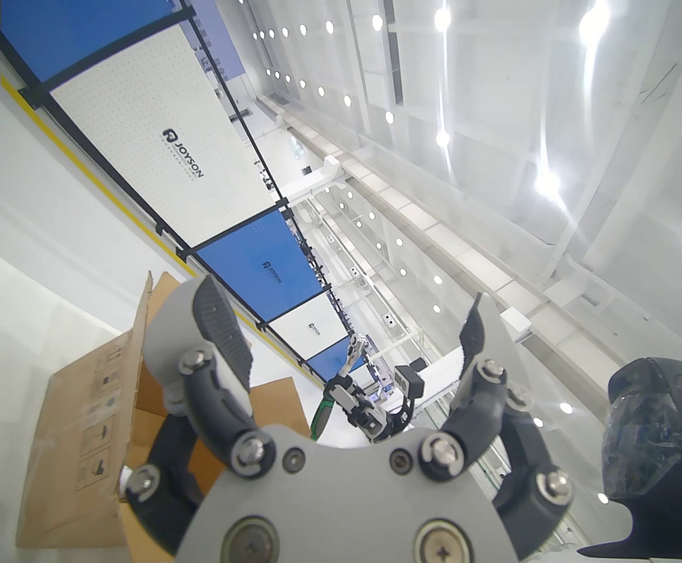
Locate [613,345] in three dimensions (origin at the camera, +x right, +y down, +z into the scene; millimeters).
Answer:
(4756, 1158, 4238)

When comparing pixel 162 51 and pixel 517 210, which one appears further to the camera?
pixel 517 210

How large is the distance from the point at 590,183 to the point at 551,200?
2.253 ft

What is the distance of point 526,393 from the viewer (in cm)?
7.8

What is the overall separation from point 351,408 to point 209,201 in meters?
2.41

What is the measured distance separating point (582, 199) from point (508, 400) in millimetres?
5421

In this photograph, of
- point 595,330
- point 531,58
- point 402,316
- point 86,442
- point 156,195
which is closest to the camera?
point 86,442

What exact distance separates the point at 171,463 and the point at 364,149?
8.60m

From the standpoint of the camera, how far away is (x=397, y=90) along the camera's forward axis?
5666 mm

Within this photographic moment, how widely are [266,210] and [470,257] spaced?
502.4cm

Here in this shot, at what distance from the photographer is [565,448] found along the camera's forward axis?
16.555 feet

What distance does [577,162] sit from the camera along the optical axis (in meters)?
3.67

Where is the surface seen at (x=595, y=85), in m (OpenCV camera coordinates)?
(3.261, -2.590, 2.961)

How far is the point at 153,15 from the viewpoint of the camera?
1.39 metres

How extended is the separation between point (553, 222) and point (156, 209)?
19.272 feet

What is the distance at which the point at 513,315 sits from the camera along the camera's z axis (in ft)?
16.70

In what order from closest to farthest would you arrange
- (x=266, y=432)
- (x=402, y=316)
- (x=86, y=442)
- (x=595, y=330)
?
1. (x=266, y=432)
2. (x=86, y=442)
3. (x=595, y=330)
4. (x=402, y=316)

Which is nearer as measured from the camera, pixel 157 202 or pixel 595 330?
pixel 157 202

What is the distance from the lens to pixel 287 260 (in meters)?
3.04

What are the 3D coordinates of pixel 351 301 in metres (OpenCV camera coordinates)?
(0.108, 0.573, 7.210)

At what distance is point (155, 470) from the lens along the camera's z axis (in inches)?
2.64

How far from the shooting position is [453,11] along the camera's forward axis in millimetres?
3865

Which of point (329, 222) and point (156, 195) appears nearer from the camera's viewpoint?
point (156, 195)
